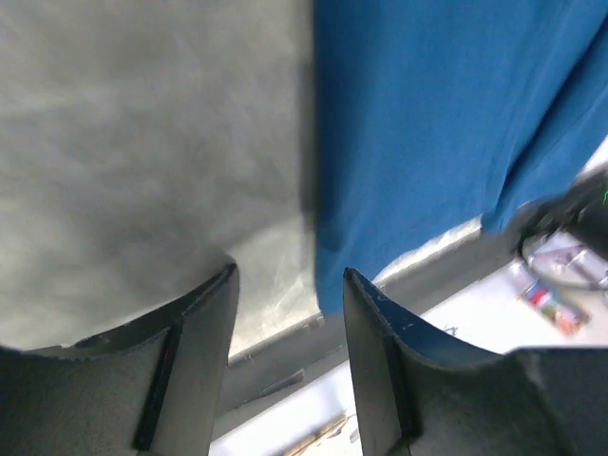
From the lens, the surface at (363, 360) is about 10.2 cm away.
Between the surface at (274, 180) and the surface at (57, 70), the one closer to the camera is the surface at (57, 70).
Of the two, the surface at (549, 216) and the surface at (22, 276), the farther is the surface at (549, 216).
